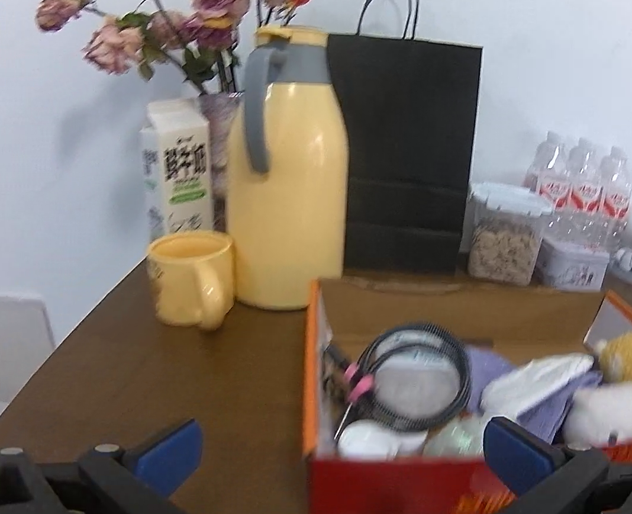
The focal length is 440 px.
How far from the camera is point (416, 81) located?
0.55m

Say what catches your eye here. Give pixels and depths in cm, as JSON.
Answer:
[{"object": "yellow thermos jug", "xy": [287, 201], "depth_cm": 46.4}, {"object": "brown table", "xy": [204, 379], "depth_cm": 38.1}, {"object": "black paper bag", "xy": [409, 154], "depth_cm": 57.9}, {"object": "white cloth", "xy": [531, 388], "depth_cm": 30.3}, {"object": "red cardboard box", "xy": [395, 485], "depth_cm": 21.2}, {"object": "purple cloth", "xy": [554, 411], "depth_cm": 27.2}]

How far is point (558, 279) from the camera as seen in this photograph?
58.9cm

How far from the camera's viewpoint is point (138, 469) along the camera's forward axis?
95 mm

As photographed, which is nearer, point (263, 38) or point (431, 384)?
point (431, 384)

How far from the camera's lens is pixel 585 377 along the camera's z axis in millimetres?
291

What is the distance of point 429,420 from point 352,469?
10.8cm

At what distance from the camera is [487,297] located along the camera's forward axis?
16.58 inches

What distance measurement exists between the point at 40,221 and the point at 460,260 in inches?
31.55

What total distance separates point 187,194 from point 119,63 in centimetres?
19.6

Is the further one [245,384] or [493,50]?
[493,50]

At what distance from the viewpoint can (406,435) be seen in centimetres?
29.3

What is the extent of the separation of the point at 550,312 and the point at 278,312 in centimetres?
30.3

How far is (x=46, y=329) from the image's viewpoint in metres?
0.87

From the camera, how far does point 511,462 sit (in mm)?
108

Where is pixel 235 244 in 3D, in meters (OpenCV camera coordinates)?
(-0.092, -0.015, 0.501)

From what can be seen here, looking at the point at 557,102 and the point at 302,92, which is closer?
the point at 302,92

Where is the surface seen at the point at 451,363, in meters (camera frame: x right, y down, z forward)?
(0.106, 0.082, 0.328)
